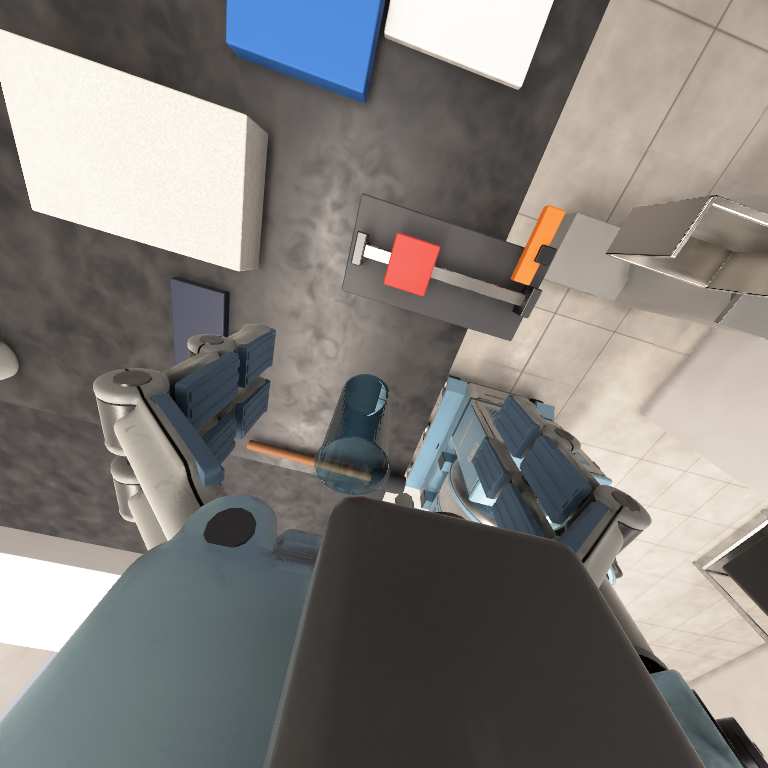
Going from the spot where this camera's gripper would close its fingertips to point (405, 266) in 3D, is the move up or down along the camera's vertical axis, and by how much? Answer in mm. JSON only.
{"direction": "up", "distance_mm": 141}

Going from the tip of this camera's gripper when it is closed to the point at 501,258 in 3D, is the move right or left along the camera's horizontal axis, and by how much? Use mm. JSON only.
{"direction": "right", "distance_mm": 142}

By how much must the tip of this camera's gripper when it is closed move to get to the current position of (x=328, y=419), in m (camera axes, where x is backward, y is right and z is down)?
(-0.313, -0.092, 0.049)

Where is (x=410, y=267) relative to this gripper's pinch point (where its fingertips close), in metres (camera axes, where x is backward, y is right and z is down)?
(-0.162, 0.029, -0.140)

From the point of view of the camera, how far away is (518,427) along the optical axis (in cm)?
13.0

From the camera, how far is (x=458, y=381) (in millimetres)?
1291

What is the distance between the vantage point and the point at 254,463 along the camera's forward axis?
566mm

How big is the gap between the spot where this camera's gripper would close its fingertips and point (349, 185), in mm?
293

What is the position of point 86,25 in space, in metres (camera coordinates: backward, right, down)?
(-0.268, -0.287, -0.345)

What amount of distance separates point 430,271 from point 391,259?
0.150 feet

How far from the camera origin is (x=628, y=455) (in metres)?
1.58

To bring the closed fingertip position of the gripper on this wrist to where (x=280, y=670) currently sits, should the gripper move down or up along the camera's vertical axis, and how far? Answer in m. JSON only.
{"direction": "down", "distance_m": 0.024}

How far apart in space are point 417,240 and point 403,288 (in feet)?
0.17

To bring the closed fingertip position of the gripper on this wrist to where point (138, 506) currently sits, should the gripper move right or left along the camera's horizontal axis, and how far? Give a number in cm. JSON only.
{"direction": "left", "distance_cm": 7.0}

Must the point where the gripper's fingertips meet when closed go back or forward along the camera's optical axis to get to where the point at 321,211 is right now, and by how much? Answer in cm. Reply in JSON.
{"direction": "forward", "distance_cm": 18.1}

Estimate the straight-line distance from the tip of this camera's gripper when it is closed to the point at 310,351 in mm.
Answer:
288

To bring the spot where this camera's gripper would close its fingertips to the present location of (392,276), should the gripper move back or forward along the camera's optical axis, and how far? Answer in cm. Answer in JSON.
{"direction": "forward", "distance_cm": 16.7}

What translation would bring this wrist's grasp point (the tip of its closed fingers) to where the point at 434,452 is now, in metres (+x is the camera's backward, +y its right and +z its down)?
(-1.278, 0.259, 0.341)

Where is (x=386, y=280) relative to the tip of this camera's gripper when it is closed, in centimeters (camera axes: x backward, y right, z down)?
(-16.9, 0.3, -12.8)
